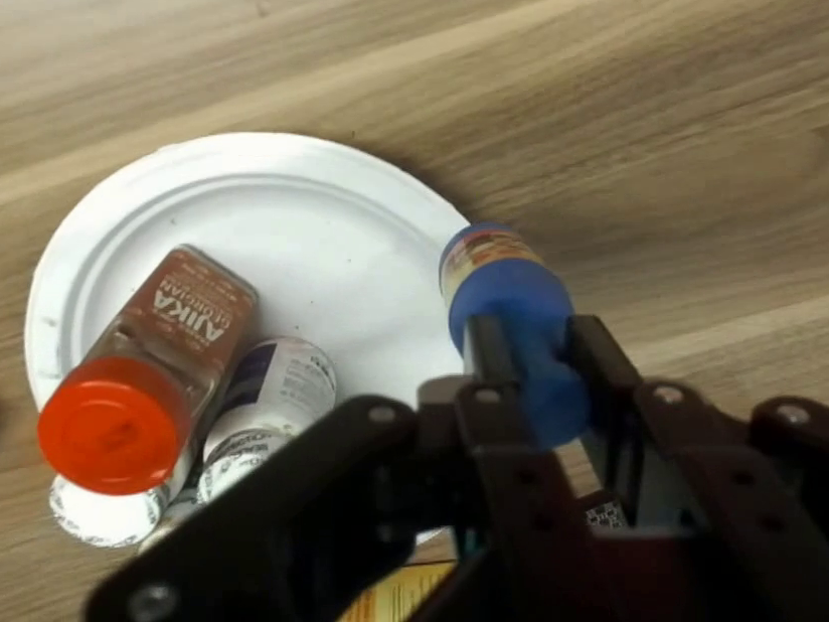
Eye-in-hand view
Could you estimate how far the red-capped spice jar is from the camera? A rough figure will do. Answer: Looks like 222 millimeters.
How far should the jaws open to grab the red-capped spice jar? A rough figure will do. Answer: I'd say 43 millimeters.
Depth estimate for the blue bottle, please. A rough figure will do. Answer: About 184 millimeters.
